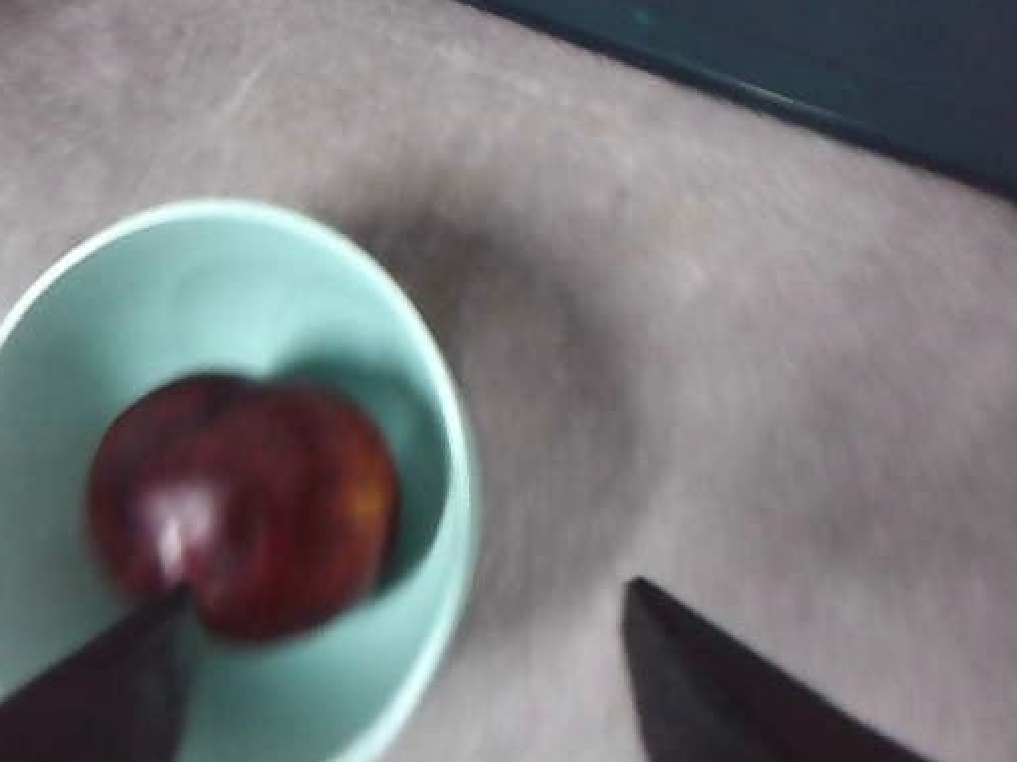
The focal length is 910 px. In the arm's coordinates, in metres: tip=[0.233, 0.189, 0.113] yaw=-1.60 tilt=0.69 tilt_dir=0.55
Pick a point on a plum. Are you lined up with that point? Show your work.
Plum: at (242, 502)
Where the gripper would land if lowered vertically: (569, 595)
Offset right in the image ≈ -0.048 m
Offset up in the image ≈ 0.017 m
Image right, in the arm's axes = (cos(yaw), sin(yaw)) = (cos(-1.60), sin(-1.60)) = (-0.029, -1.000)
Image up, in the arm's axes = (-sin(yaw), cos(yaw)) = (1.000, -0.029)
Move = offset right × image right + offset up × image up = -0.048 × (-0.029, -1.000) + 0.017 × (1.000, -0.029) = (0.018, 0.048) m
New position = tip + move = (0.233, 0.189) + (0.018, 0.048) = (0.251, 0.237) m
Distance to move = √(0.018² + 0.048²) = 0.051 m
Lined up (within 0.02 m)? 0.051 ≥ 0.02, so no
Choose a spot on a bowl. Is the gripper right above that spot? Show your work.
Bowl: at (7, 436)
Where the gripper would land if lowered vertically: (569, 595)
Offset right in the image ≈ -0.111 m
Offset up in the image ≈ 0.033 m
Image right, in the arm's axes = (cos(yaw), sin(yaw)) = (cos(-1.60), sin(-1.60)) = (-0.029, -1.000)
Image up, in the arm's axes = (-sin(yaw), cos(yaw)) = (1.000, -0.029)
Move = offset right × image right + offset up × image up = -0.111 × (-0.029, -1.000) + 0.033 × (1.000, -0.029) = (0.036, 0.110) m
New position = tip + move = (0.233, 0.189) + (0.036, 0.110) = (0.269, 0.299) m
Distance to move = √(0.036² + 0.110²) = 0.116 m
Lined up (within 0.02 m)? 0.116 ≥ 0.02, so no
